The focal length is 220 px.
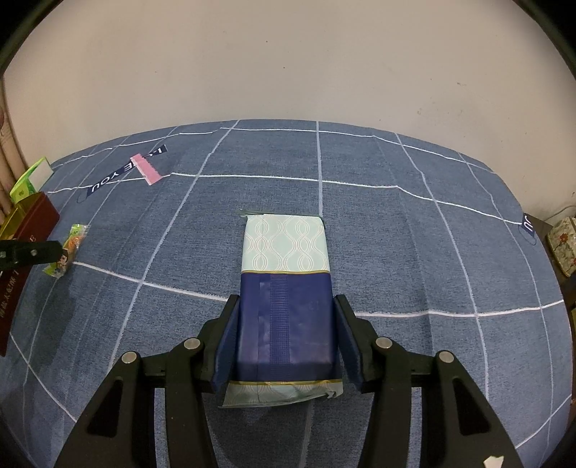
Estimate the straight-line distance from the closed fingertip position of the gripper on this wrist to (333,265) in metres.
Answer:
0.040

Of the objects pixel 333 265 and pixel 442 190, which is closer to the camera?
pixel 333 265

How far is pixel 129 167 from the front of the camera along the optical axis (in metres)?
0.244

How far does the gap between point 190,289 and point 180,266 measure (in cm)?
2.2

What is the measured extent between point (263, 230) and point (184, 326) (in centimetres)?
7.7

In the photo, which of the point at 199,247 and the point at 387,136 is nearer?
the point at 199,247

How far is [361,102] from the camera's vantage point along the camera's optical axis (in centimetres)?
26.7

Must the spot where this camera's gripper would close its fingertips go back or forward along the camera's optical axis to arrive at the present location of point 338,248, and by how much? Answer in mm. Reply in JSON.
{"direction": "forward", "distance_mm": 23}

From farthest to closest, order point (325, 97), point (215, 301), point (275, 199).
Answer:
point (325, 97)
point (275, 199)
point (215, 301)

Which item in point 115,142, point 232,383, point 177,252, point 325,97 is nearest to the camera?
point 232,383

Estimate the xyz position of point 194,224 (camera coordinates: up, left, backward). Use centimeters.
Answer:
(1.6, 7.4, -16.8)

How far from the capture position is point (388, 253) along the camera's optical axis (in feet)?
0.487

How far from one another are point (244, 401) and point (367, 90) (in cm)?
36.9

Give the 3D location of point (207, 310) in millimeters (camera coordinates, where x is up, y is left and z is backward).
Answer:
(-39, 48, -123)

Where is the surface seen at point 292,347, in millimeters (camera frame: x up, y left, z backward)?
(-47, -3, -95)

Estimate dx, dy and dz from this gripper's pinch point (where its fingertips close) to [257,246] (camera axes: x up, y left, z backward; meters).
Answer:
(0.036, 0.019, -0.001)

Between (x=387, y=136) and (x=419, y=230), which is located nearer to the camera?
(x=419, y=230)

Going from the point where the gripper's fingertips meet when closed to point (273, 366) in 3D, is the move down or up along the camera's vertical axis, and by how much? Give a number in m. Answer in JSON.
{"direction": "down", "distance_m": 0.018}

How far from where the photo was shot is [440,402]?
43mm

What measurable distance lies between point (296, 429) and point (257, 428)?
0.019 metres

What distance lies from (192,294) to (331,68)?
1.066 ft

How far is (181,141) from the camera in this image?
275mm

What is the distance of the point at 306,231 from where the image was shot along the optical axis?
139mm

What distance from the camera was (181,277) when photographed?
0.138 m

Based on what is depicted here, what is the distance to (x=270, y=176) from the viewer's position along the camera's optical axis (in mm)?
206

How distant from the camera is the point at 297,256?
0.416 feet

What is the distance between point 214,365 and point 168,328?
69 millimetres
